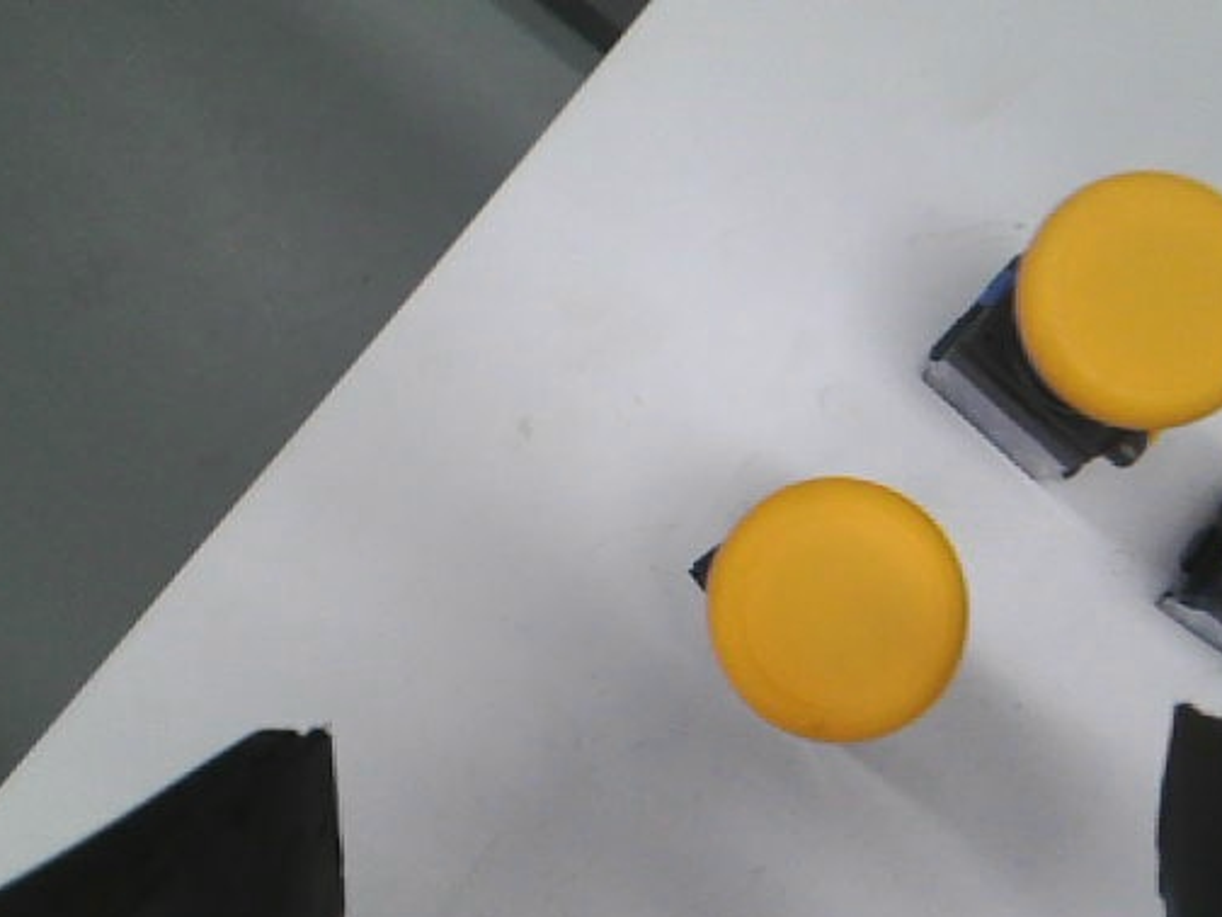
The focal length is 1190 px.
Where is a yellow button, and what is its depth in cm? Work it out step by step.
Position in the image: (835, 583)
Opposite edges: (837, 479), (837, 741)
Span in the image = 741 - 479 = 262 px
Actual span ≈ 3.8 cm
Distance from the camera = focal length · actual span / span in the image = 1190 · 3.8 / 262 = 17.3 cm
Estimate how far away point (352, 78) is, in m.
1.02
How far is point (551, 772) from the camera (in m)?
0.24
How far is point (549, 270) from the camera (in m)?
0.25
